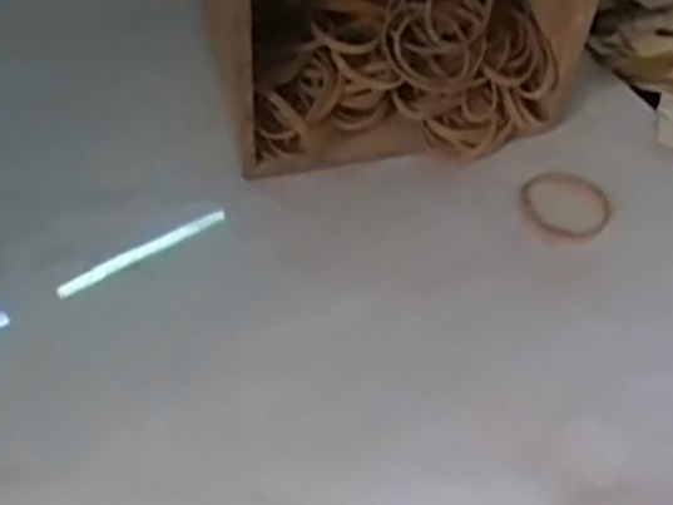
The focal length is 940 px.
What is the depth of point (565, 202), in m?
0.560
